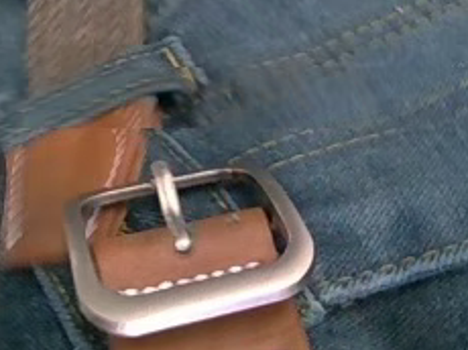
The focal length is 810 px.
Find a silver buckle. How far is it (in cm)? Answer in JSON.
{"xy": [131, 316], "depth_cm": 12.7}
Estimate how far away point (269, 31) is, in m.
0.210
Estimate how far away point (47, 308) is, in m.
0.157
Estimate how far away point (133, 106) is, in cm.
17.6
